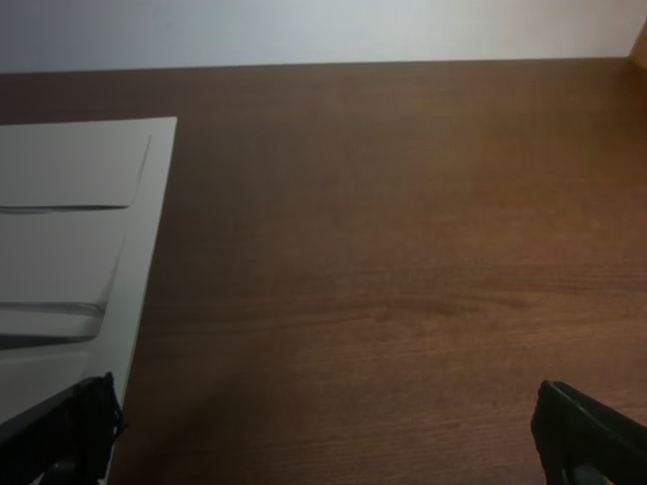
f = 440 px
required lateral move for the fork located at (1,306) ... left
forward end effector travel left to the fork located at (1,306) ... 16cm
